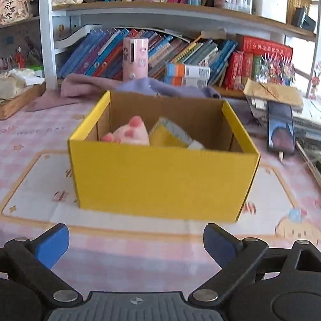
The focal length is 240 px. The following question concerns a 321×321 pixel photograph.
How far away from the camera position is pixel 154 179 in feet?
0.976

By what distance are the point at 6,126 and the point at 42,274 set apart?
64.4 cm

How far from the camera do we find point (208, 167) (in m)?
0.286

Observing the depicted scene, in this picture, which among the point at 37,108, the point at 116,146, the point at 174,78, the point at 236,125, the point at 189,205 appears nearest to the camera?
the point at 116,146

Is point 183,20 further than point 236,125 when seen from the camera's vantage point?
Yes

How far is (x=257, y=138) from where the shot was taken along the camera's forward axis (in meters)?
0.590

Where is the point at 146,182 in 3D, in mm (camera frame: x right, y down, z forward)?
(-18, 28, 302)

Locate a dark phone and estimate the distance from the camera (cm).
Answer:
(281, 131), 53.6 cm

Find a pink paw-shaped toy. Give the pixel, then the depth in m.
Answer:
[130, 135], 0.396 m

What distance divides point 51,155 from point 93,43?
0.512 metres

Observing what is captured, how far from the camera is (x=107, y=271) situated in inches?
10.54

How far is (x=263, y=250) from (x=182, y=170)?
21.0 cm

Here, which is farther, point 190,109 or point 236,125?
point 190,109

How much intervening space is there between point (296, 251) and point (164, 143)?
35.1cm

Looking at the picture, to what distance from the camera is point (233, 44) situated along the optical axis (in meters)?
0.744

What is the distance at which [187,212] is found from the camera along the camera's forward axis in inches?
12.95

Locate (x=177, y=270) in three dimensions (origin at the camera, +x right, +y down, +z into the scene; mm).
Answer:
(24, 137, 278)

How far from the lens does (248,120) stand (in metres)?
0.685

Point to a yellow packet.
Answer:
(168,136)

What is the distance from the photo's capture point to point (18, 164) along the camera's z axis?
41.7cm
